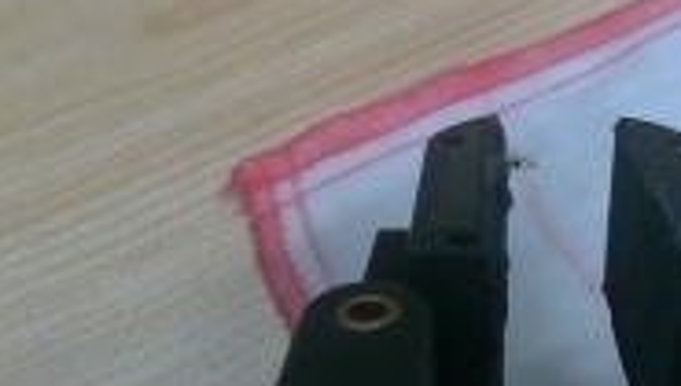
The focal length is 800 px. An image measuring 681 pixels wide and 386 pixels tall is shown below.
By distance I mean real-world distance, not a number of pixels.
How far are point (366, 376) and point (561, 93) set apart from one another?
0.098m

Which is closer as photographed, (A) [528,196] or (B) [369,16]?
(A) [528,196]

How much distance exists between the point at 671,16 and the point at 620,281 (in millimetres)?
82

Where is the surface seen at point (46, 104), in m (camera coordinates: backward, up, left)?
(-0.168, 0.018, 0.057)

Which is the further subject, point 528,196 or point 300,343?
point 528,196

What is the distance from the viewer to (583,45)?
0.497 ft

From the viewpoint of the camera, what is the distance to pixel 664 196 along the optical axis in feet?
0.260

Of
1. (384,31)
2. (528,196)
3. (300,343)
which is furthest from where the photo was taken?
(384,31)

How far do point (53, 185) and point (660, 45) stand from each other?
11.9 centimetres

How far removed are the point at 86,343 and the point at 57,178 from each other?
3.4cm

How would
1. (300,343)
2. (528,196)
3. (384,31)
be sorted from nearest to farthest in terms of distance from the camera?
(300,343) < (528,196) < (384,31)

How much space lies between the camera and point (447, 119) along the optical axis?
151mm

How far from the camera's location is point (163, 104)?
0.535ft

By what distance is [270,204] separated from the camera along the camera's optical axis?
0.491 ft

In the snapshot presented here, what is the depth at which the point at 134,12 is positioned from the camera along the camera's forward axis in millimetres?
174

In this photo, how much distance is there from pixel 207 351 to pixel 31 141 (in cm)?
5.7

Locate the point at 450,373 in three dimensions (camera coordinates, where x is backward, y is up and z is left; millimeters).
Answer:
(-79, -18, -11)

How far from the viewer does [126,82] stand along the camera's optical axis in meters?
0.167

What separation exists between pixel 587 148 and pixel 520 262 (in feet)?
0.084

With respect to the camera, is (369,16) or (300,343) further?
(369,16)

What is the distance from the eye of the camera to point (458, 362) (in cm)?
7.9

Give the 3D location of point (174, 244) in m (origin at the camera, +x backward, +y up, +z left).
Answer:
(-0.150, -0.009, 0.029)

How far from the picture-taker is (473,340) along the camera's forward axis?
0.078 metres
